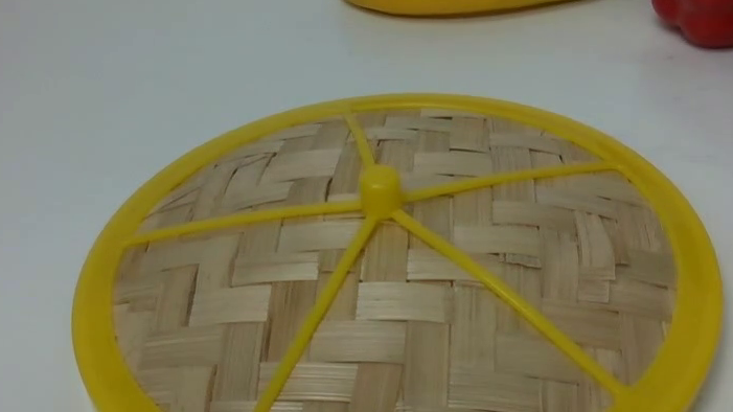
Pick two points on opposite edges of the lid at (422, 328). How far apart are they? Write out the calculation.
True size: about 20.2 cm
Edge pixels: (74, 328), (718, 328)
Size in the image = 718 - 74 = 644 px
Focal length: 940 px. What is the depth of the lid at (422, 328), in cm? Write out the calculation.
Distance from the camera = focal length * true size / size in the image = 940 * 20.2 / 644 = 29.5 cm
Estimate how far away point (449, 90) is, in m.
0.426
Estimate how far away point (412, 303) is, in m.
0.294
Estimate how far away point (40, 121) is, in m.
0.428
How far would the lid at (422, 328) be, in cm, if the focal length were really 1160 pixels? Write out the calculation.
Distance from the camera = focal length * true size / size in the image = 1160 * 20.2 / 644 = 36.4 cm
